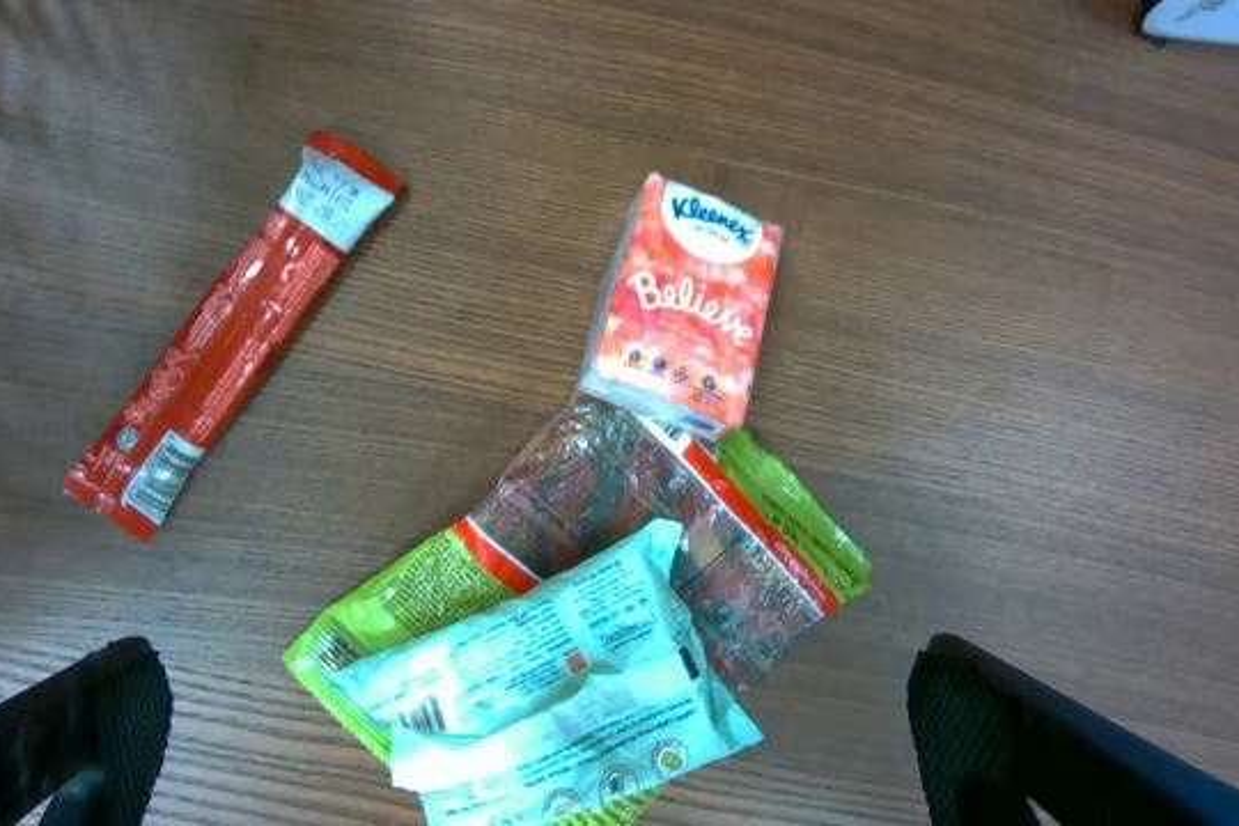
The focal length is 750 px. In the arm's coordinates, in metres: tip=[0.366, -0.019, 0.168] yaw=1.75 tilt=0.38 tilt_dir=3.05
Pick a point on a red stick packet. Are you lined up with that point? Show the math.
Red stick packet: pixel (125, 480)
Going straight down, the gripper lands at: (489, 464)
Gap right in the picture ≈ -0.124 m
Gap up in the picture ≈ -0.004 m
Picture right, in the arm's axes = (cos(yaw), sin(yaw)) = (cos(1.75), sin(1.75)) = (-0.178, 0.984)
Picture up, in the arm's axes = (-sin(yaw), cos(yaw)) = (-0.984, -0.178)
Move = gap right × picture right + gap up × picture up = -0.124 × (-0.178, 0.984) + (-0.004) × (-0.984, -0.178) = (0.026, -0.121) m
Target = tip + move = (0.366, -0.019) + (0.026, -0.121) = (0.392, -0.140) m
Length of the move = √(0.026² + (-0.121)²) = 0.124 m
Lined up (within 0.02 m)? 0.124 ≥ 0.02, so no
